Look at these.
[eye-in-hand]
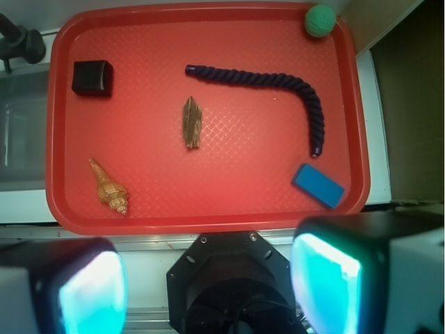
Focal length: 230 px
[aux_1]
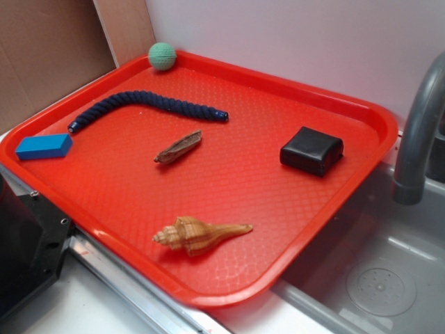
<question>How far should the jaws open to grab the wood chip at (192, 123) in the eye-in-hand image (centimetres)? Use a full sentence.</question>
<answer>The wood chip at (192, 123) in the eye-in-hand image measures 2.4 cm across.</answer>
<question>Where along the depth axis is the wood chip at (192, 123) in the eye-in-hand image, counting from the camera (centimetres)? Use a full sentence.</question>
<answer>The range from the camera to the wood chip at (192, 123) in the eye-in-hand image is 28.2 cm.</answer>
